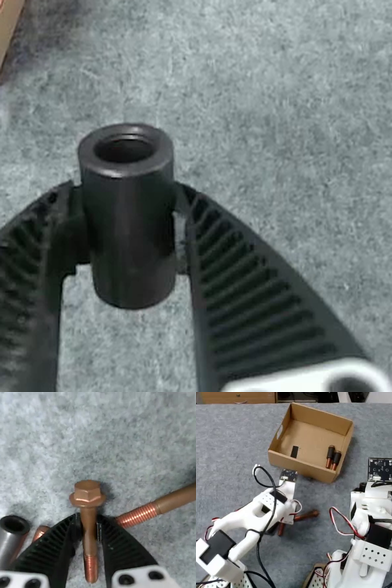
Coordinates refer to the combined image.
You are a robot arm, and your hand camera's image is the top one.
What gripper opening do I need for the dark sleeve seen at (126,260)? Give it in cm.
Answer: That'd be about 1.8 cm.
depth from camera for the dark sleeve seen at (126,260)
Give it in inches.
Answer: I'd estimate 5.0 in.
